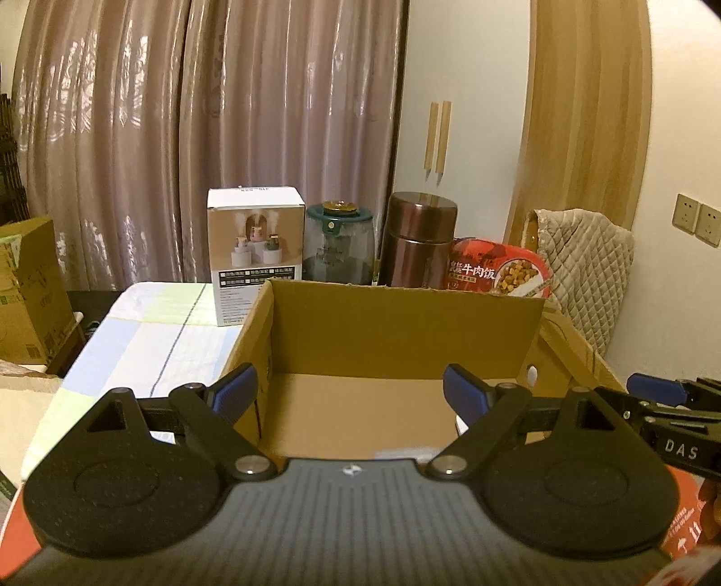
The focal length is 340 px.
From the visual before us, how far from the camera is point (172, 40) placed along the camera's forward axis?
35.97 inches

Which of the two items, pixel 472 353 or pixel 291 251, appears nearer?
pixel 472 353

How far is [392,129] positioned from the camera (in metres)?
1.25

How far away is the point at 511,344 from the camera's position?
0.39 metres

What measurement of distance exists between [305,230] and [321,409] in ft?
0.82

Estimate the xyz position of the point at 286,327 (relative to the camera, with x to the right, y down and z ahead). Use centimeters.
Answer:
(-7.3, 4.6, 37.0)

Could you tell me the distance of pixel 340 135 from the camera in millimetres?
1241

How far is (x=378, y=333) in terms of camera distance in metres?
0.38

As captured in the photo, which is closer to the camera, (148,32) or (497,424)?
(497,424)

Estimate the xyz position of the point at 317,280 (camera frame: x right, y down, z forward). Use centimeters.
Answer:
(-5.0, -0.9, 50.4)

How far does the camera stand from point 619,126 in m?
0.57

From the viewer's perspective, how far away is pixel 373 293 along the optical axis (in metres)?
0.35

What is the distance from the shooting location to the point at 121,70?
3.000 ft

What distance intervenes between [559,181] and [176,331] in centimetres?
79.1

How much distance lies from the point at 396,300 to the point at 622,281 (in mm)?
761

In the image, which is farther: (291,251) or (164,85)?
(164,85)

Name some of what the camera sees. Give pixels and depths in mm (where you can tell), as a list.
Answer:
- brown metal canister [421, 245]: 492 mm
- white carton [254, 252]: 441 mm
- clear jar [338, 243]

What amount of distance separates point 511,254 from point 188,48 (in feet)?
4.23
